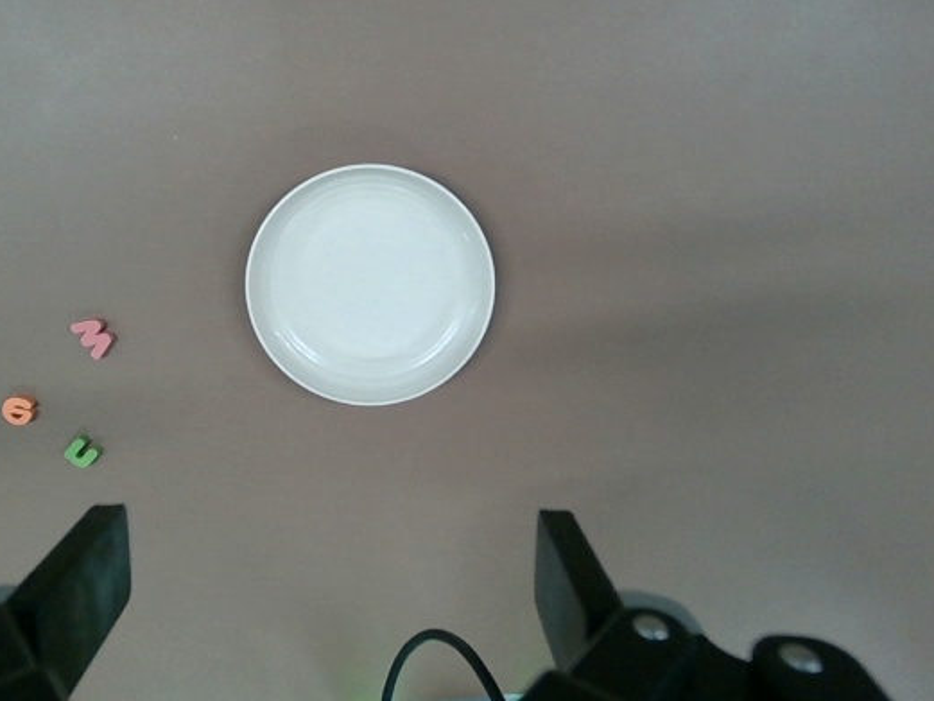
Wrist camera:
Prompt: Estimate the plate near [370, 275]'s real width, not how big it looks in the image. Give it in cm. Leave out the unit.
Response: 19.8

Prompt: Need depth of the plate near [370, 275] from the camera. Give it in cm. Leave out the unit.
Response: 57.1

